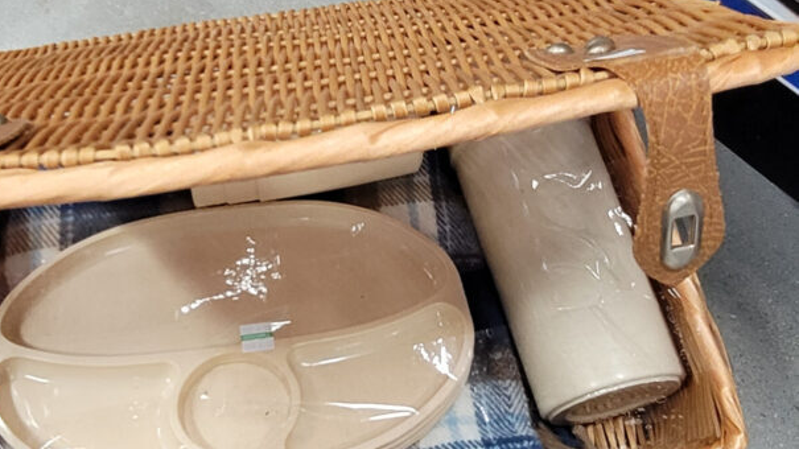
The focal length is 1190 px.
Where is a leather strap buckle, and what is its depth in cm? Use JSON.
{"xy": [671, 145], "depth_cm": 49.2}
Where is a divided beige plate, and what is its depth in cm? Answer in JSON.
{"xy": [229, 350], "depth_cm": 63.9}
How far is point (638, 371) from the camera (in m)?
0.61
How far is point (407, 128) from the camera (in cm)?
48.3
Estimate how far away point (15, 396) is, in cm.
62.1
